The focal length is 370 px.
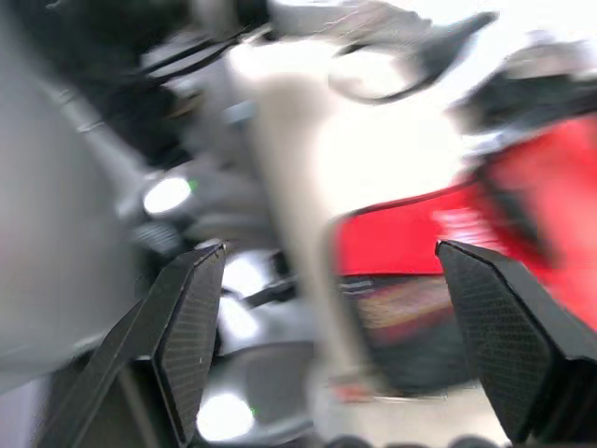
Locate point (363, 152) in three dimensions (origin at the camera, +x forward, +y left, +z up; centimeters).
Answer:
(27.4, -5.1, 5.2)

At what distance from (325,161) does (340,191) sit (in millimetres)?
28

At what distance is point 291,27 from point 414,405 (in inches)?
10.49

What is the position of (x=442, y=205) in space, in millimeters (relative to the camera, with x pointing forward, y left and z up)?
(245, -98, 11)

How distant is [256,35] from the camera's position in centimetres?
29.4

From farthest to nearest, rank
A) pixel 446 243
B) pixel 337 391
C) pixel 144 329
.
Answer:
pixel 337 391
pixel 446 243
pixel 144 329

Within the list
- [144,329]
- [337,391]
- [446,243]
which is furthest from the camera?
[337,391]

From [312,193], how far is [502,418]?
8.19 inches

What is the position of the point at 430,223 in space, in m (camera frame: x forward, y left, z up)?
(0.242, -0.089, -0.001)

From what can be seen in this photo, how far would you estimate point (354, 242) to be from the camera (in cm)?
24.9

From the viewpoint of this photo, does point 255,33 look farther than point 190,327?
Yes

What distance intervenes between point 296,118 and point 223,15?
0.295ft

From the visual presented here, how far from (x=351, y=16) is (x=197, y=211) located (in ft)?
0.926

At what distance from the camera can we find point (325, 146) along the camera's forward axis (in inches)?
11.13

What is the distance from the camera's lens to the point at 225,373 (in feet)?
1.180

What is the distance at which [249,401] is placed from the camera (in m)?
0.348

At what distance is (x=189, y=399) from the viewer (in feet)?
0.238

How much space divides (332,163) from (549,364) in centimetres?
22.7

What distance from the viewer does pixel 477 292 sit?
85 millimetres

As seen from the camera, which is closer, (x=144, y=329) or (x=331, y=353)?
(x=144, y=329)

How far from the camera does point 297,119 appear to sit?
0.295m

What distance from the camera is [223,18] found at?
27.0 cm

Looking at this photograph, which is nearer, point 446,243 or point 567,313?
point 567,313
